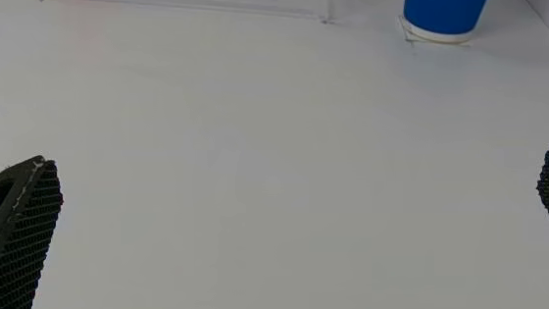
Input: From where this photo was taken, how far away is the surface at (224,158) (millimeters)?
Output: 364 millimeters
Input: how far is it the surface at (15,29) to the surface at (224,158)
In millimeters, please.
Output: 215 millimeters
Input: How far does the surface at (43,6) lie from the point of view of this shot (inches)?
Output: 19.9 inches
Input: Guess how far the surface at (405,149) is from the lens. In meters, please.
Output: 0.390 meters
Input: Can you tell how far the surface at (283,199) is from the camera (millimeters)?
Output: 339 millimeters
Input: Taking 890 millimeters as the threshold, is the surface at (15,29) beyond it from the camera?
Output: nope
